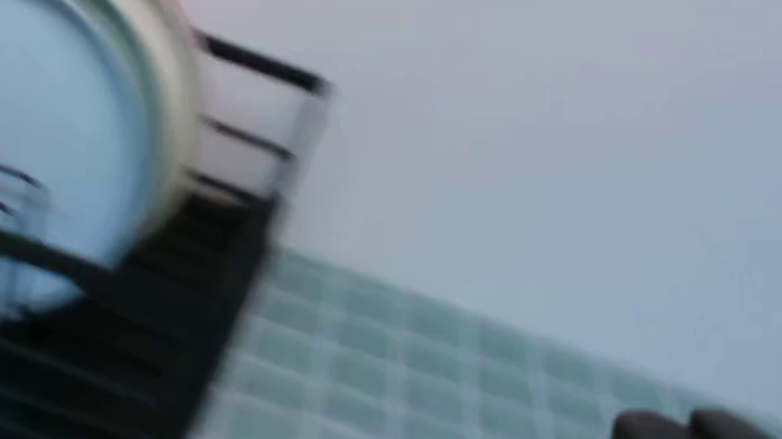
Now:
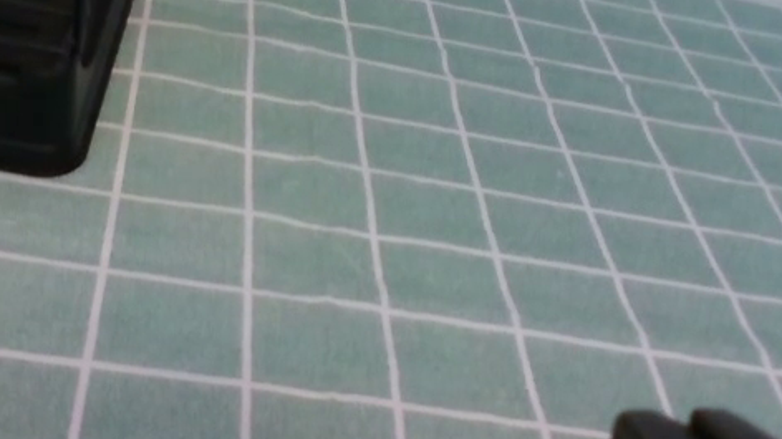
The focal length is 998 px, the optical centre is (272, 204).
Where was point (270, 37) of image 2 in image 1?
[332, 419]
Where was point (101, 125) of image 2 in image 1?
out of view
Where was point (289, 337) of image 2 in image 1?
out of view
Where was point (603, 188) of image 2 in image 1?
out of view
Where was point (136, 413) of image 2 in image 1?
out of view
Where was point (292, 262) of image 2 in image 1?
out of view
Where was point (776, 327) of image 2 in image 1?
out of view
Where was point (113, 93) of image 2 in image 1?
out of view
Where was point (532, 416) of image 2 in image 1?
out of view
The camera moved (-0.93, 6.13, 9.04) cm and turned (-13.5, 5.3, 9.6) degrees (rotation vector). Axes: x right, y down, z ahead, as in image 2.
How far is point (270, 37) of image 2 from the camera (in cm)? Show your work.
Same point in image 1: (332, 419)
Lens distortion: small
Without the rotation = (332, 419) rotated by (13.5, -5.3, -9.6) degrees = (254, 176)
Disparity in y = 176 − 37 = 139 px
Pixels from centre = 176 − 204 = -28 px
Depth = (focal length × move down − pixels from centre × move ahead) ÷ disparity = (998 × 6.13 − (-28) × 9.04) ÷ 139 = (6117.74 − (-253.12)) ÷ 139 = 6370.86 ÷ 139 = 45.8 cm
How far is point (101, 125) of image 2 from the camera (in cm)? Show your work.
Same point in image 1: out of view, so can't triangulate
Depth ≈ 37.9 cm
